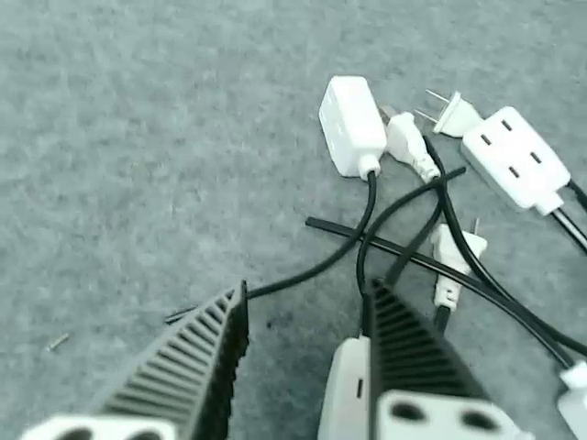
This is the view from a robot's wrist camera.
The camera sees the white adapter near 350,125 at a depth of 17 cm.
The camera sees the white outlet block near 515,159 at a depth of 18 cm.
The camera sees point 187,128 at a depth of 18 cm.
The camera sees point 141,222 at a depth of 16 cm.
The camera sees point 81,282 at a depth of 15 cm.
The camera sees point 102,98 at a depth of 18 cm.
